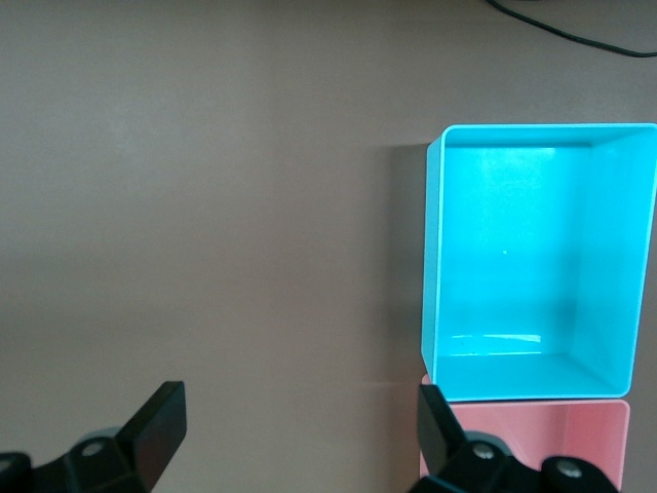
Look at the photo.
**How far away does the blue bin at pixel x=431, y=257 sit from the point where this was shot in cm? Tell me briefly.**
About 48.6 centimetres.

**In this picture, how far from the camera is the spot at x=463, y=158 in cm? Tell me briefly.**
About 52.0 centimetres.

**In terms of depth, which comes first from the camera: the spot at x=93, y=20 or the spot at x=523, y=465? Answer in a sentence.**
I'd say the spot at x=523, y=465.

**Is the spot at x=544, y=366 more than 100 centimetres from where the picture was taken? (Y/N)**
N

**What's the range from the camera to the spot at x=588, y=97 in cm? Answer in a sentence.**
It's roughly 50.7 centimetres from the lens.

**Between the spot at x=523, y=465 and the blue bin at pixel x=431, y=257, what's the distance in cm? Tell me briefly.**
38.8 centimetres or so.

